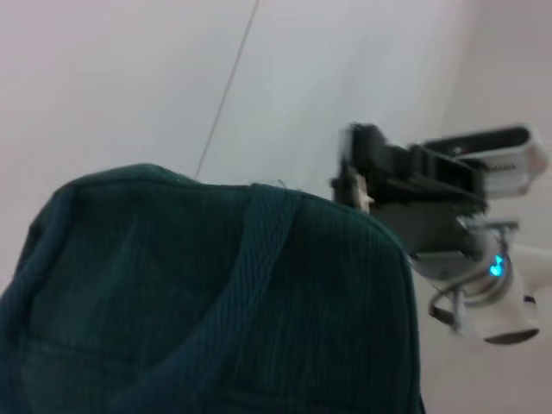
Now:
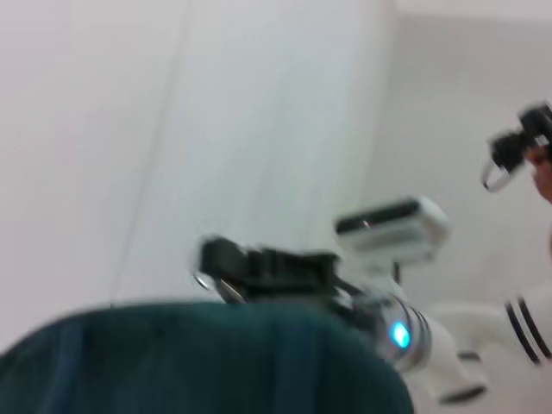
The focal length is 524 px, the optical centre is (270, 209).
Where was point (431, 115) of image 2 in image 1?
[514, 82]
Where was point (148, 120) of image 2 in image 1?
[222, 61]
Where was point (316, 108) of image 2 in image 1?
[392, 65]
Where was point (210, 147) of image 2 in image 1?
[281, 96]
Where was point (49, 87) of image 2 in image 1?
[130, 18]
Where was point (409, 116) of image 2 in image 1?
[490, 82]
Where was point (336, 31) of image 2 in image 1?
out of view
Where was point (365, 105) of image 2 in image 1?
[443, 68]
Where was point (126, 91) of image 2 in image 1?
[203, 30]
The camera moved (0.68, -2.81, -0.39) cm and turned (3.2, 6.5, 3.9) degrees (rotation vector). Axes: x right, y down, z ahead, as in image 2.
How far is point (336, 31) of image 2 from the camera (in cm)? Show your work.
In image 1: out of view, so can't triangulate
Estimated depth ~ 111.5 cm
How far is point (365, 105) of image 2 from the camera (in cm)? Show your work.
In image 1: (443, 68)
Lens distortion: small
Without the rotation = (443, 68) rotated by (-3.2, -6.5, -3.9) degrees = (369, 94)
Parallax in y = 94 - 105 = -11 px
Pixels from centre = 94 - 209 = -115 px
Depth = (focal length * move down - pixels from centre * move ahead) / parallax = (524 * (-2.81) - (-115) * (-0.39)) / (-11) = (-1472.44 - 44.85) / (-11) = -1517.29 / (-11) = 137.9 cm
